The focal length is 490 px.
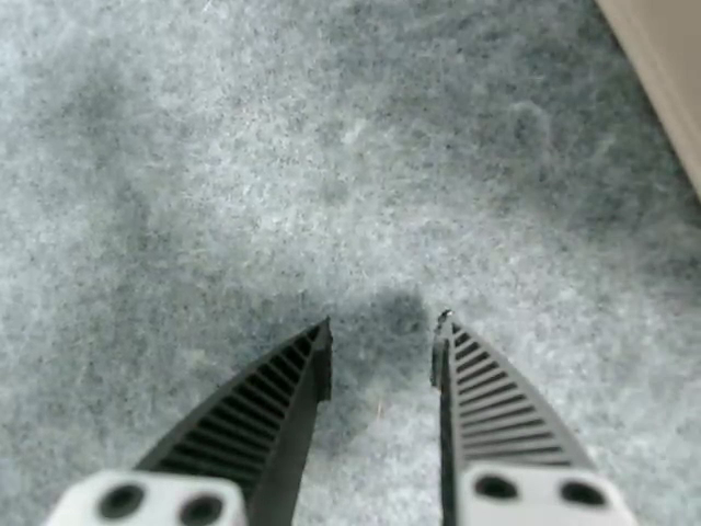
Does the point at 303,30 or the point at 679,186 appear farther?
the point at 303,30

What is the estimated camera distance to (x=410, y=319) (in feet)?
0.43

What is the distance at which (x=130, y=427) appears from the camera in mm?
144

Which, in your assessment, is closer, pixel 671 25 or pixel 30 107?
pixel 671 25

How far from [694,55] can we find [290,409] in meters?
0.12

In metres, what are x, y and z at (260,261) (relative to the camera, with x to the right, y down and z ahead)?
(-0.026, 0.000, 0.139)

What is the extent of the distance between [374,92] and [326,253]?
4.6cm

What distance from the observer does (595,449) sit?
0.12m

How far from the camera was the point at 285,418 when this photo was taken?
9.3 centimetres

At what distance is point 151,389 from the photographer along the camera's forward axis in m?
0.14

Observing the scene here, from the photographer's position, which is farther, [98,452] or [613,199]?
[98,452]

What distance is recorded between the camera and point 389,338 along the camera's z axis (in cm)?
13.2

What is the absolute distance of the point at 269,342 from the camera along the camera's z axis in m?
0.14

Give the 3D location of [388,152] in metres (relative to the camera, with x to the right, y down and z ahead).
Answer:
(0.010, -0.030, 0.135)

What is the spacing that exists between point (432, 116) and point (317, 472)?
10.0cm

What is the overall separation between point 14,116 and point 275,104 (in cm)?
8.9

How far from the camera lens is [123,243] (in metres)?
0.15

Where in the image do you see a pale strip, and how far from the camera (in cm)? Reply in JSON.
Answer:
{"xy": [662, 66], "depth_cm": 12.0}
